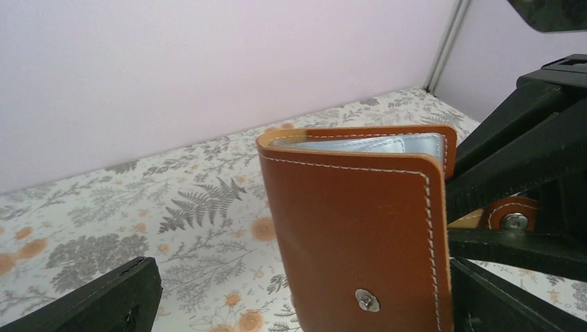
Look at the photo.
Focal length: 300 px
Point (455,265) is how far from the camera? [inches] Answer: approximately 3.4 in
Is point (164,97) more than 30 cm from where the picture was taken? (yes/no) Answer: yes
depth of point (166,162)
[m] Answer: approximately 0.577 m
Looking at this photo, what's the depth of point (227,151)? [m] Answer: approximately 0.613 m
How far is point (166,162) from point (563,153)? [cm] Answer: approximately 58.8 cm
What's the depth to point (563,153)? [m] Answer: approximately 0.090 m
